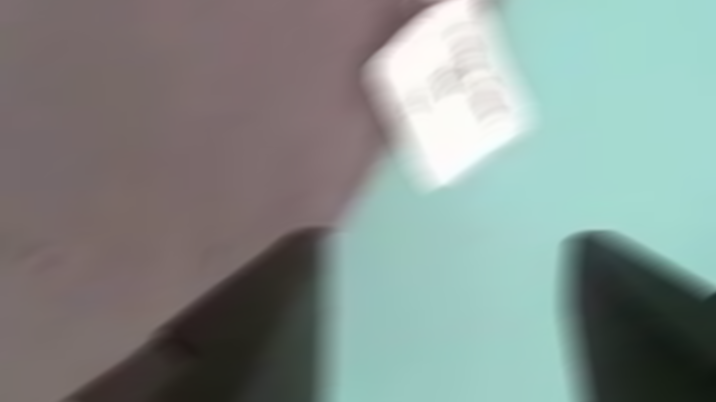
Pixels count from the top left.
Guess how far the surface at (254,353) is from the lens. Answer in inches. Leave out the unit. 3
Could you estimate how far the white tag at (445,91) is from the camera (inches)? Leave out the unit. 9
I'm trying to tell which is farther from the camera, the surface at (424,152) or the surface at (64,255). surface at (424,152)
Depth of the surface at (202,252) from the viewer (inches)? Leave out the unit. 9
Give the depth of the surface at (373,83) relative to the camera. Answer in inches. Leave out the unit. 9
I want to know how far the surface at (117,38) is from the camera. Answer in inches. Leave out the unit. 8
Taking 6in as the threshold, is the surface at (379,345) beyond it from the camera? yes
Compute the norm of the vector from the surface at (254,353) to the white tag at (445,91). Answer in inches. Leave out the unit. 7
